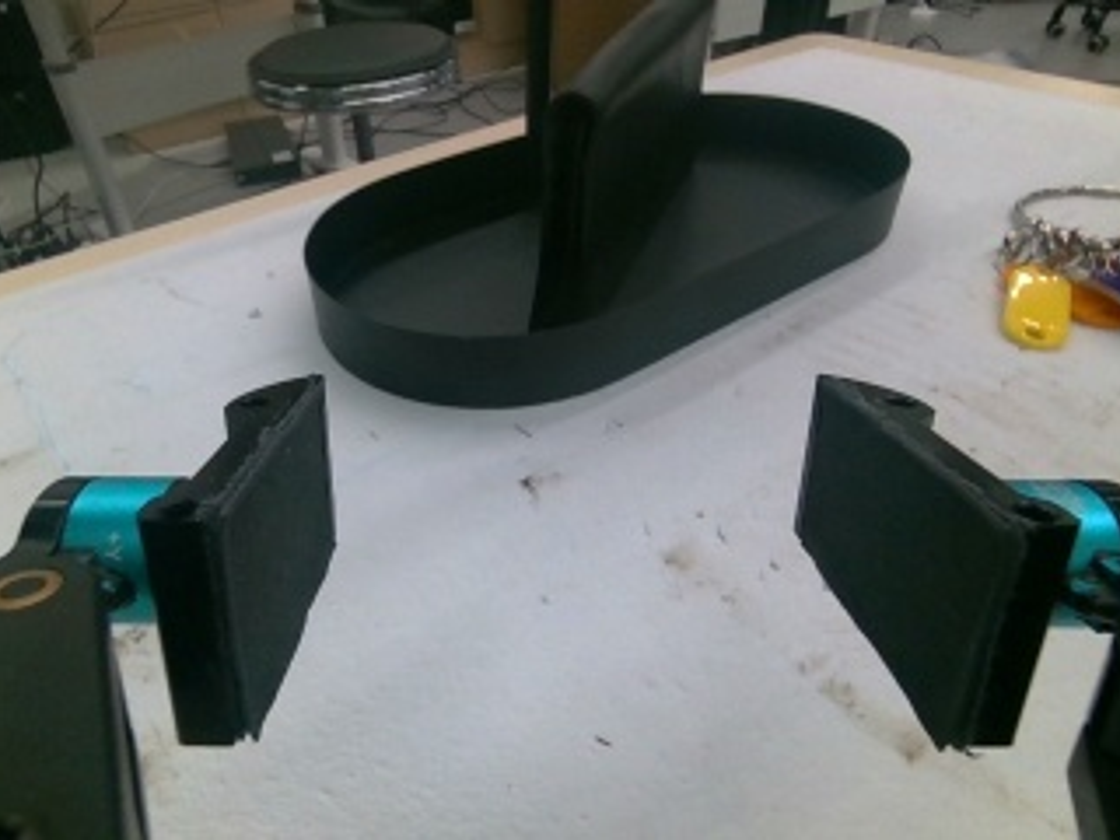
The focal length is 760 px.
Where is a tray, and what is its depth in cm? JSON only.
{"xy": [736, 264], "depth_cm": 27.8}
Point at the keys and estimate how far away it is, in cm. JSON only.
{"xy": [1118, 271], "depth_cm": 28.6}
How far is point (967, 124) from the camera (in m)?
0.46
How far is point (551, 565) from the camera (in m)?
0.21
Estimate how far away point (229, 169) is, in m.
2.10
